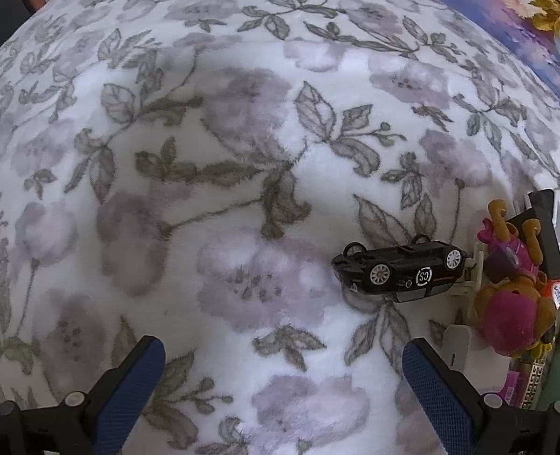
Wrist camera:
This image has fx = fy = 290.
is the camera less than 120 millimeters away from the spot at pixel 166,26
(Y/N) N
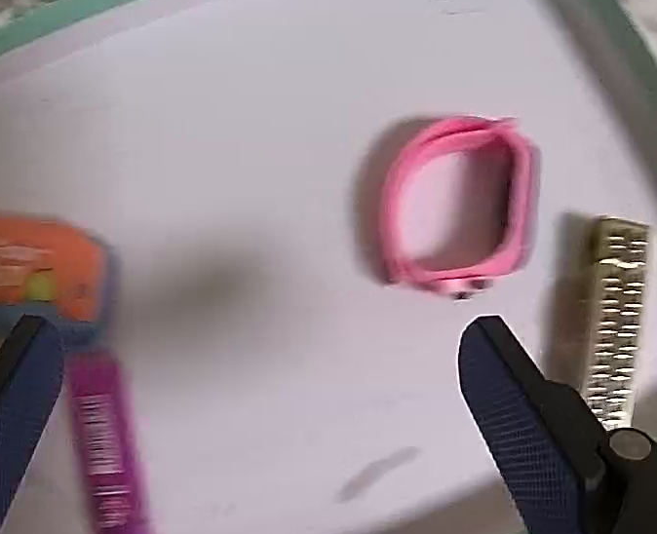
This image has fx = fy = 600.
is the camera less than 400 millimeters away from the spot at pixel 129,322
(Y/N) Y
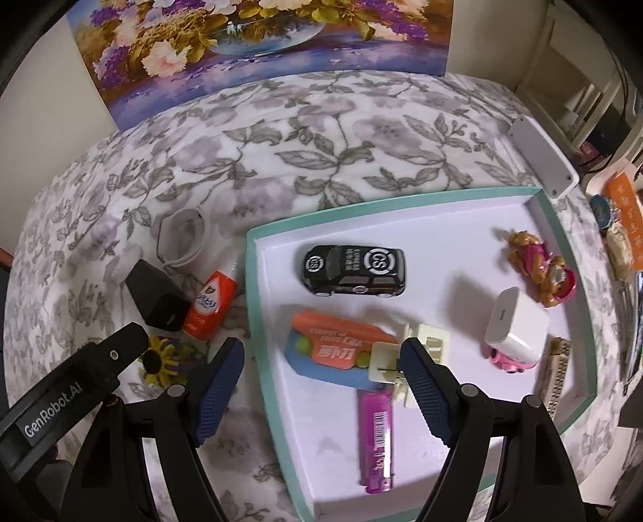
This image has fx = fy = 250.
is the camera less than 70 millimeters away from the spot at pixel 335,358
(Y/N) N
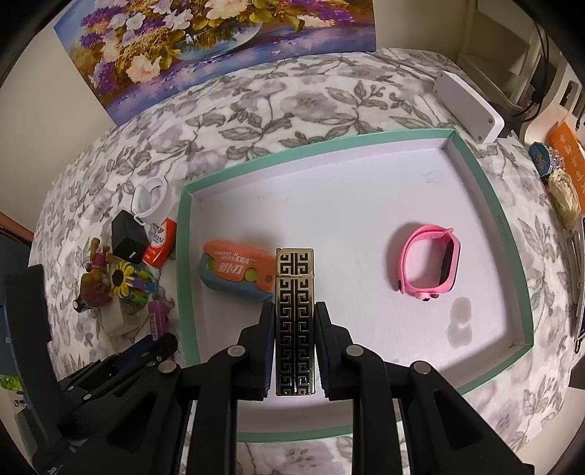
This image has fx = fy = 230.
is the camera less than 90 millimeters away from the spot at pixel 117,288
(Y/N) N
